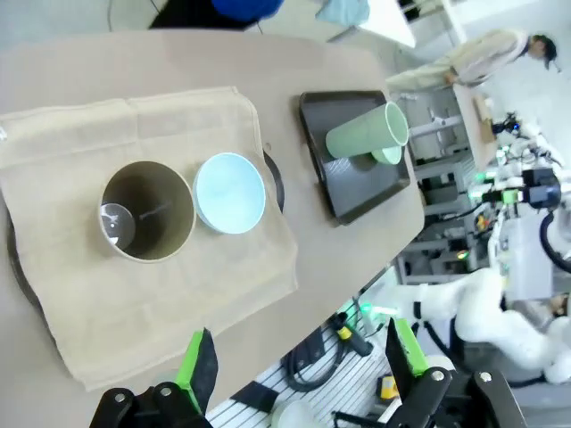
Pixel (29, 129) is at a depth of 30.4 centimeters.
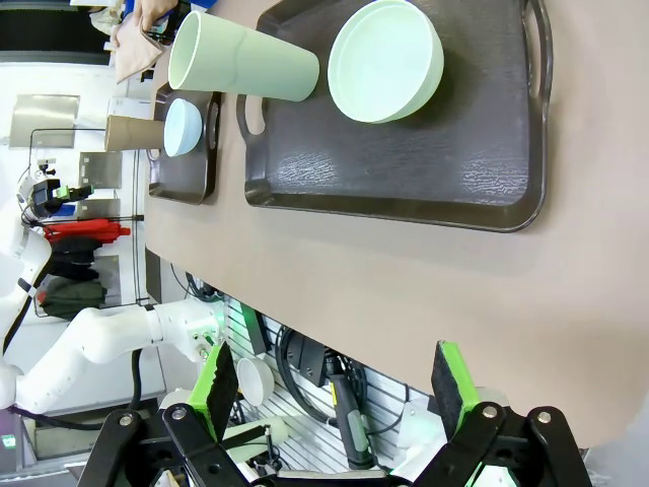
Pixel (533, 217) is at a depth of 22.4 centimeters.
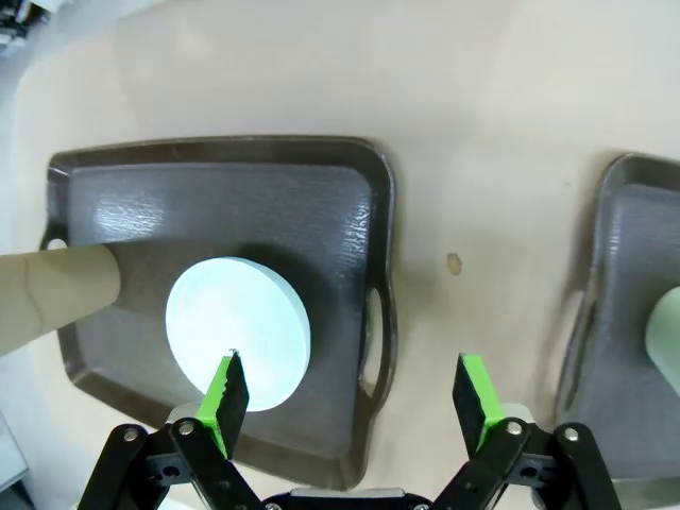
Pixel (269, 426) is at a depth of 33.3 centimeters.
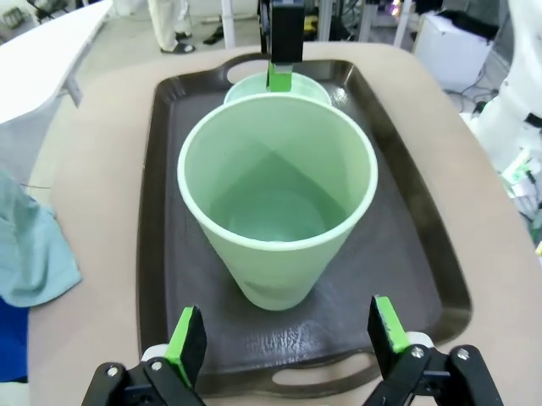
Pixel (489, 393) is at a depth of 6.0 centimeters.
